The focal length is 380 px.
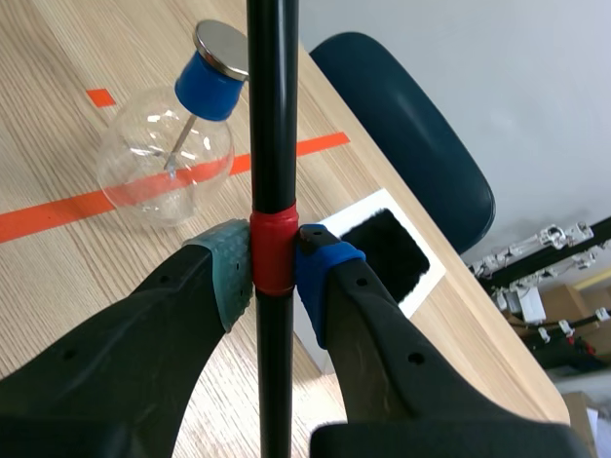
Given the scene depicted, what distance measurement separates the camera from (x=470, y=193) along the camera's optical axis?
0.623 meters

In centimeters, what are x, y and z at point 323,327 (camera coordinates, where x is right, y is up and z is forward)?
(0.5, -2.7, 10.3)

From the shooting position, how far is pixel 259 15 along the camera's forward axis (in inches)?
3.52

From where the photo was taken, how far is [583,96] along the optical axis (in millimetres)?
1253

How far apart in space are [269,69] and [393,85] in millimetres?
615

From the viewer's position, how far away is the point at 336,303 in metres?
0.092

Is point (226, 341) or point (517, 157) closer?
point (226, 341)

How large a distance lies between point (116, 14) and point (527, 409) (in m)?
0.710

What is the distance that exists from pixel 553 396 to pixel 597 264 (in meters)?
1.861

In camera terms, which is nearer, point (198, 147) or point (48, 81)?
point (198, 147)

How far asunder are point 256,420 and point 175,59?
0.386m

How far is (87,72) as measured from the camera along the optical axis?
0.353 metres

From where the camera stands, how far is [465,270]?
59.6cm

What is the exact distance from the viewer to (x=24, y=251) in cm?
25.3

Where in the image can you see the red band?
(273, 250)

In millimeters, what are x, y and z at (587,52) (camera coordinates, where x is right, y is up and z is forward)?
(874, 550, 1154)

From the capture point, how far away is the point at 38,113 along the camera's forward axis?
1.001ft

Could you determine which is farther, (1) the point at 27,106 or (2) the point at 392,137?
(2) the point at 392,137
